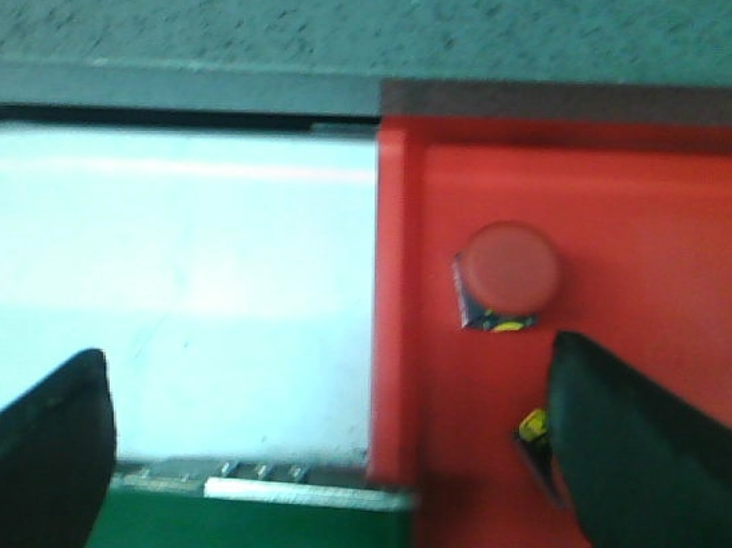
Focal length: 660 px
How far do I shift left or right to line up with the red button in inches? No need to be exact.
right 3 inches
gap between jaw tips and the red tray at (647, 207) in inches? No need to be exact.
about 10 inches
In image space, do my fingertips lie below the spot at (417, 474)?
no
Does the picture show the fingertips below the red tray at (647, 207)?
yes
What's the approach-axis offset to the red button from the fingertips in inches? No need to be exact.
about 5 inches
